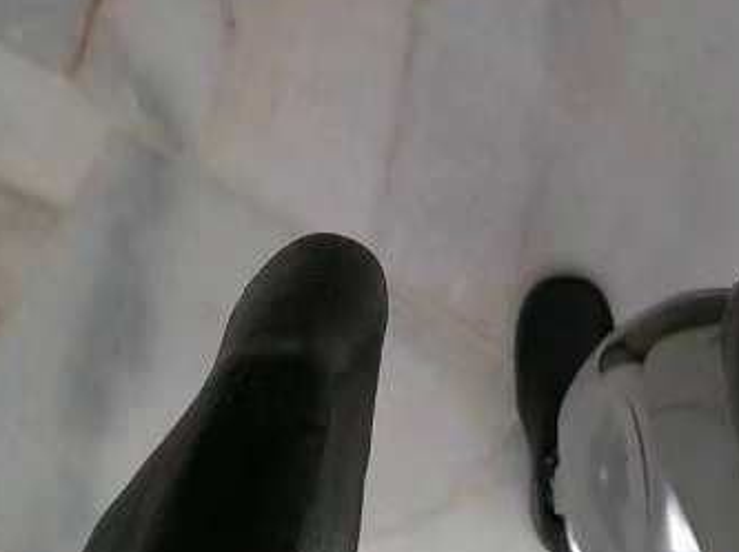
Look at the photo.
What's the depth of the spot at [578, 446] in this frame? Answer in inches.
14.5

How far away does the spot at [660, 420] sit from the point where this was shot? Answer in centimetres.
23.6

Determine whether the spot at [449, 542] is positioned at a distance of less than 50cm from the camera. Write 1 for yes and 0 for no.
0

